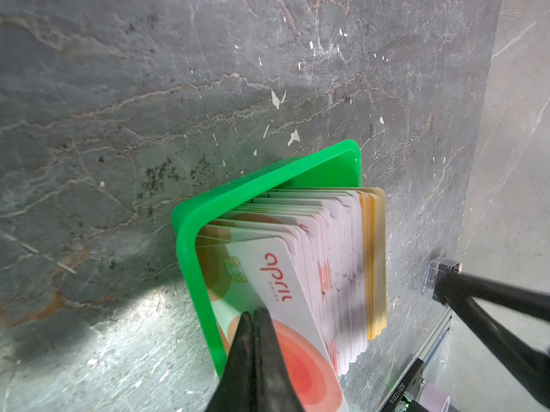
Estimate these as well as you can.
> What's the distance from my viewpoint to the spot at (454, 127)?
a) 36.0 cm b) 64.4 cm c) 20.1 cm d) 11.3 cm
a)
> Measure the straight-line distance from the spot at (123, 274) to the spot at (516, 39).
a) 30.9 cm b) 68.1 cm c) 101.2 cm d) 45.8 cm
b)
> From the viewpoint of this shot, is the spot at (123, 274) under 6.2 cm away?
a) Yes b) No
b)
